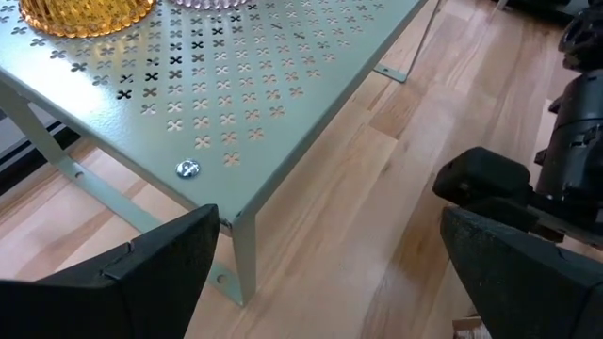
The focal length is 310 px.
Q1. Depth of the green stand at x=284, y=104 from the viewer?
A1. 0.141 m

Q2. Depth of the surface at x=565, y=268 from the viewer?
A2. 0.063 m

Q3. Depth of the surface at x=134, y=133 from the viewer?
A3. 0.127 m

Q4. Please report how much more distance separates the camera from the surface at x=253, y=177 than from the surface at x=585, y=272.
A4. 0.057 m

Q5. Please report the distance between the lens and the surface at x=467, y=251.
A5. 0.091 m

